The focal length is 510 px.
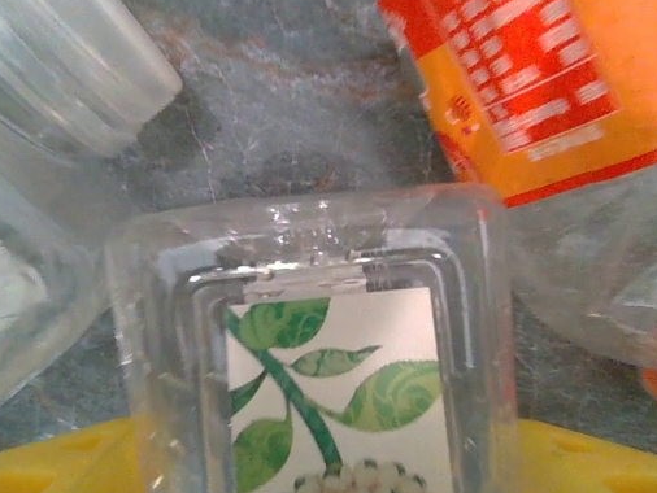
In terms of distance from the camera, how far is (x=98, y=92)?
0.08m

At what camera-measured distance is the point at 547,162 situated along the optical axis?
7.5cm

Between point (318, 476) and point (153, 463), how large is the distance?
2.4cm

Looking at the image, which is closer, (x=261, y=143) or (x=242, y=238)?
(x=242, y=238)

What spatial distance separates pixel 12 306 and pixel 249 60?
0.07 metres

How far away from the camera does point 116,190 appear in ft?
0.38

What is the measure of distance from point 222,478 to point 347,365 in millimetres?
24

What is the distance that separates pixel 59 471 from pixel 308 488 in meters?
0.04

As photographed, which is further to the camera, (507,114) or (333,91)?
(333,91)

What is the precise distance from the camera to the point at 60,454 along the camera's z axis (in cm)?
7.4

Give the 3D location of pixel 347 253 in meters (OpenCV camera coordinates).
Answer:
(0.002, 0.001, 0.067)

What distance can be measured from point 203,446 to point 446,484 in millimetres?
34

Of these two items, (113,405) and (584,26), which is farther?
(113,405)

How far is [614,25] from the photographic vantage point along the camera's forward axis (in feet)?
0.20

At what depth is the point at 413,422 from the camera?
69 mm

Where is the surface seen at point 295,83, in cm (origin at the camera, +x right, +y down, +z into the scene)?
(-0.8, -3.7, 11.6)

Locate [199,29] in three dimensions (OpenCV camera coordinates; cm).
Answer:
(-2.9, -4.9, 11.3)

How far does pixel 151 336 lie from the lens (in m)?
0.07

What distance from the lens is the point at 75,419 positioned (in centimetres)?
11.8

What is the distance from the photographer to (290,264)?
67 mm
